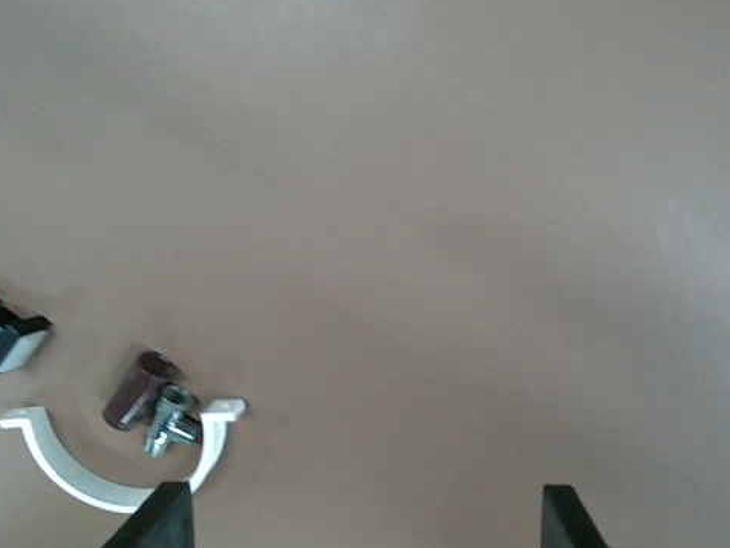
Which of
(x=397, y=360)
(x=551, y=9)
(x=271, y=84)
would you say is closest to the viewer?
(x=551, y=9)

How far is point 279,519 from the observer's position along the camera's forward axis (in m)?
0.51

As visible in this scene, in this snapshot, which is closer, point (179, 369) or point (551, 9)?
point (551, 9)

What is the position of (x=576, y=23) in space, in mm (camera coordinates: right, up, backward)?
(137, 163, -380)

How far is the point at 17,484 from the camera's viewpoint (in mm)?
530

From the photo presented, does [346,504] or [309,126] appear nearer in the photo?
[309,126]

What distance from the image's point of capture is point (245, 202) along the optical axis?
0.44 metres

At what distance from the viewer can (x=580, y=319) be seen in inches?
16.86

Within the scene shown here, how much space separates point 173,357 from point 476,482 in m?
0.26

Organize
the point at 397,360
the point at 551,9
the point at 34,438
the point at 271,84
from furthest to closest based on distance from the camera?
1. the point at 34,438
2. the point at 397,360
3. the point at 271,84
4. the point at 551,9

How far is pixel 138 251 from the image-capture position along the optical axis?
0.46m

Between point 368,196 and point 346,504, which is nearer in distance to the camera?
point 368,196

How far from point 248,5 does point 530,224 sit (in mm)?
242

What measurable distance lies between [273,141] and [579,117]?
0.21 meters

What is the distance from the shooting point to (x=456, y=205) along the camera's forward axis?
1.377 feet

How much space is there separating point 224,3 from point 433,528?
431mm

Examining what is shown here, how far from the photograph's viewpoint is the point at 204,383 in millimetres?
481

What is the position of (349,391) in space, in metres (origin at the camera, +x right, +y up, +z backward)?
(-0.012, -0.092, -0.467)

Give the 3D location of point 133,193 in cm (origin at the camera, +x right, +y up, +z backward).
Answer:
(-16.9, 5.9, -44.8)

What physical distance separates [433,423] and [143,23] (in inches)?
14.06

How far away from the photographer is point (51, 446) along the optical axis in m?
0.50

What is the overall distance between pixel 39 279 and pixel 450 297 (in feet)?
1.05

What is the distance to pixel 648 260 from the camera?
41.1cm
